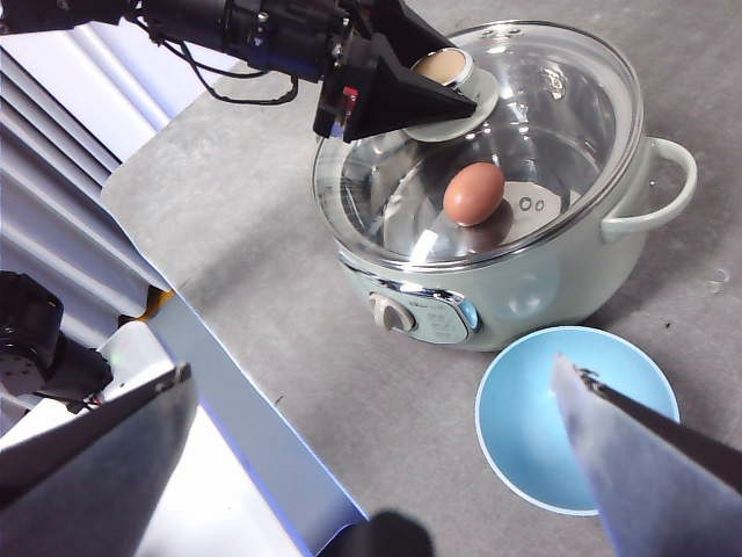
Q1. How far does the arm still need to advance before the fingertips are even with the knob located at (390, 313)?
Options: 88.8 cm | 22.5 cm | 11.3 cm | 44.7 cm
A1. 22.5 cm

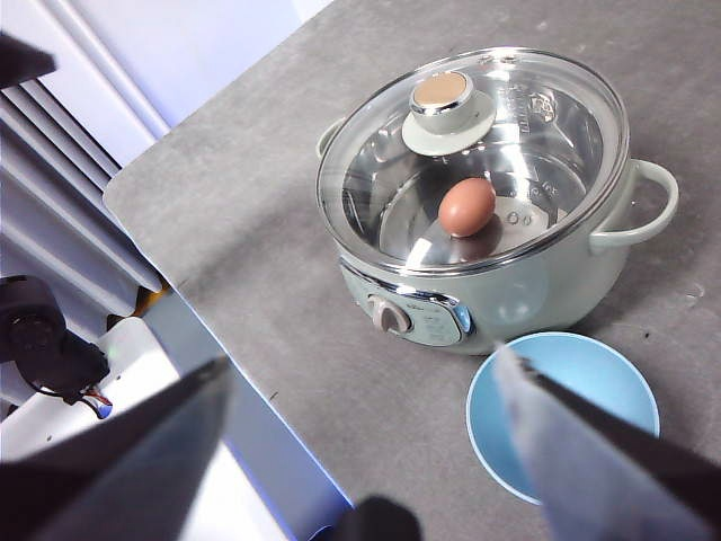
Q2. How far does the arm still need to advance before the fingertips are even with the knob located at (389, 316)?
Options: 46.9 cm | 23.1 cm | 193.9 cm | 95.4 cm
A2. 23.1 cm

